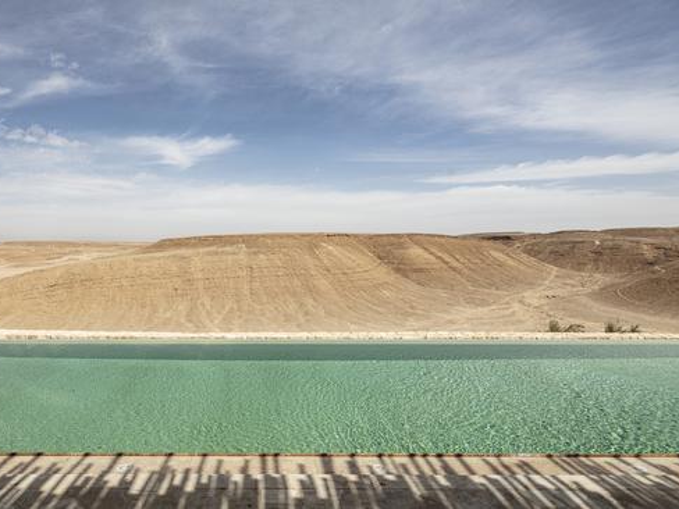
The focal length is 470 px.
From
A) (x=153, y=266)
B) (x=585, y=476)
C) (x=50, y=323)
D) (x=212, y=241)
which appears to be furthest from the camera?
(x=212, y=241)

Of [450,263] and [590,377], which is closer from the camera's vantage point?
[590,377]

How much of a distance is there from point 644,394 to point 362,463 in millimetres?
7852

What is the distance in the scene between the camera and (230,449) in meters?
8.23

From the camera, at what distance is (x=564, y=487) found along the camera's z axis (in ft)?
19.7

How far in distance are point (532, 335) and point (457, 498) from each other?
38.0ft

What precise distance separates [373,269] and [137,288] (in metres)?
15.1

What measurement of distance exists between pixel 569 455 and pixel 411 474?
262 cm

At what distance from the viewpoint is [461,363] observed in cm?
1338

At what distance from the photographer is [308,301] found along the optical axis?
82.9ft

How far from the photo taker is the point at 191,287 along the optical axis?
26.1 meters

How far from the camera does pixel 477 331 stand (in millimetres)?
18700

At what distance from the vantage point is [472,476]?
636 cm

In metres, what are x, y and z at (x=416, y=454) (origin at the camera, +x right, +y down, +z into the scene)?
(1.22, 3.13, 7.25)

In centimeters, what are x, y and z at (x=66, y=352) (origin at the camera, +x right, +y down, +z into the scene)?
(-872, 315, 1542)

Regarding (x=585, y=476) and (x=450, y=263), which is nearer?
(x=585, y=476)

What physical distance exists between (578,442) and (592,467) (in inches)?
68.6

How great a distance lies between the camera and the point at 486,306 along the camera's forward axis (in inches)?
1030

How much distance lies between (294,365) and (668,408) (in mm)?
9267

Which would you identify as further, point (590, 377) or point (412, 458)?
point (590, 377)

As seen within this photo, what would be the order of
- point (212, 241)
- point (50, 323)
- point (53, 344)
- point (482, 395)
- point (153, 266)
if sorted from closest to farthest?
point (482, 395) → point (53, 344) → point (50, 323) → point (153, 266) → point (212, 241)

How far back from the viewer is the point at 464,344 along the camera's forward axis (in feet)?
51.0

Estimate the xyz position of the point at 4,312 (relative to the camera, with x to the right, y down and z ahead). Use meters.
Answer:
(-15.41, 2.68, 22.43)
